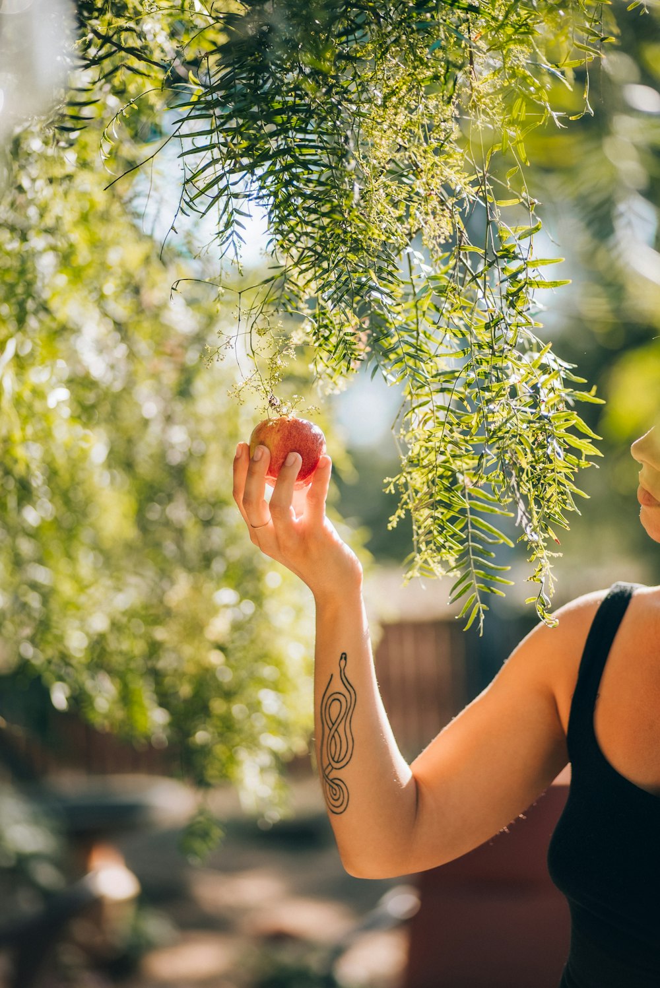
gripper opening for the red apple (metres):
0.07
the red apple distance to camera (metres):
1.29
